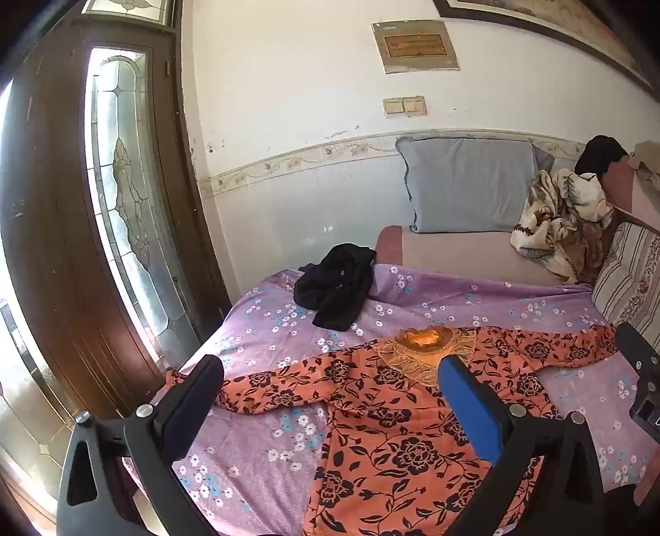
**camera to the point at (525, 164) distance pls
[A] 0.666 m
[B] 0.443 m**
[A]

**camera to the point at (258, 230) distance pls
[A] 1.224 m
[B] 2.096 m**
[A]

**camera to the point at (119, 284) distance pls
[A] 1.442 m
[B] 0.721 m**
[B]

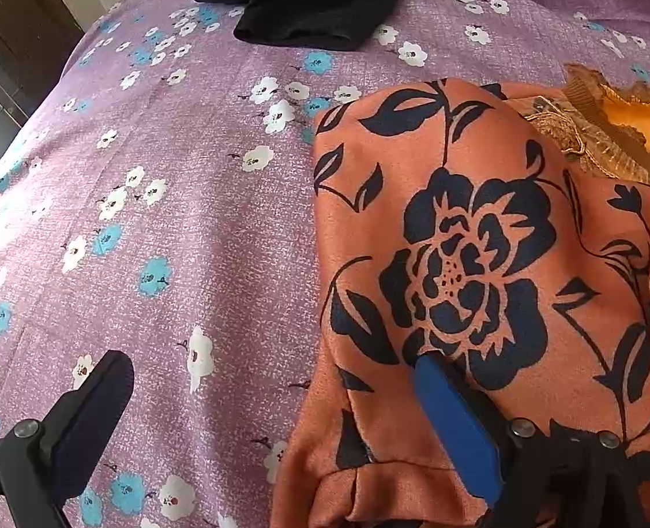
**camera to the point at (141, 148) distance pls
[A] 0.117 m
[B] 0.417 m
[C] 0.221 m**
[C]

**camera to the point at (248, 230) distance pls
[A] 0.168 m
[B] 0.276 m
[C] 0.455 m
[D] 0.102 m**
[A]

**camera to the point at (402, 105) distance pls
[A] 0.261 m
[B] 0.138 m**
[B]

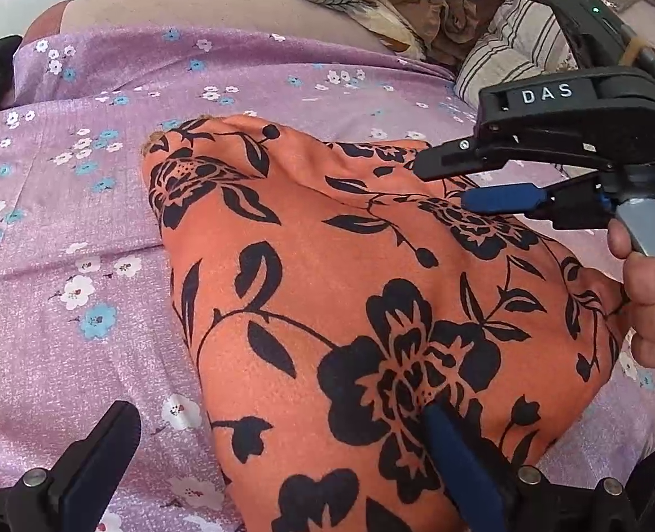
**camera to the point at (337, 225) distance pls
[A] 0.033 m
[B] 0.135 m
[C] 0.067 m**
[B]

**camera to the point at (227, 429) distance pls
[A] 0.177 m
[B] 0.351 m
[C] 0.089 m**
[C]

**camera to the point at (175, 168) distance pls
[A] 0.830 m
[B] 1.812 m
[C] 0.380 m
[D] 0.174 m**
[D]

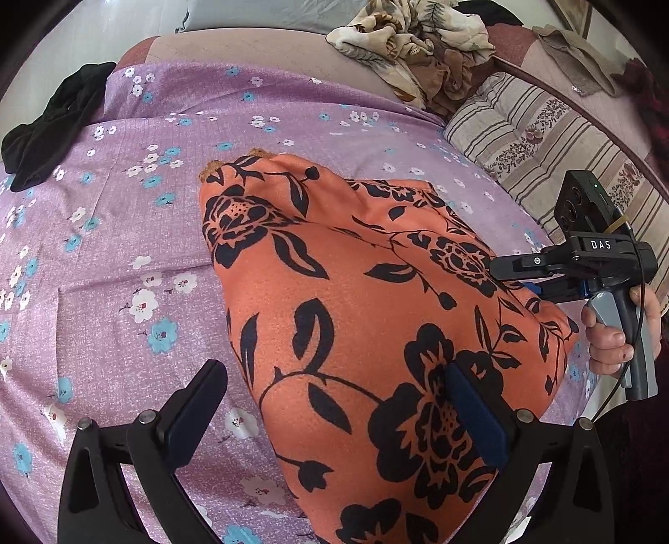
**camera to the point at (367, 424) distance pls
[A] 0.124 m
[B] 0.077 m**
[B]

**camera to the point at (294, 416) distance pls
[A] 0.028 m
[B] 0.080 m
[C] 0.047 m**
[B]

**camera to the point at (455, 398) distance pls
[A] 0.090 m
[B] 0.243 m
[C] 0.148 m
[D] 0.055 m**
[A]

